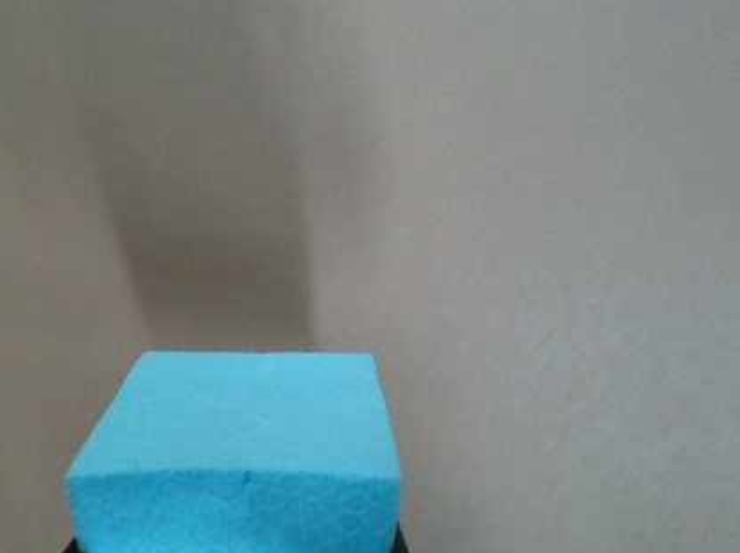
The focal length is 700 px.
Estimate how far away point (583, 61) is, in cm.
22.4
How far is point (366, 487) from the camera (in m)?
0.121
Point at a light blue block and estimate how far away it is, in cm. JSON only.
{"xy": [235, 480], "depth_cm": 12.1}
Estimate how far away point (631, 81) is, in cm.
22.3
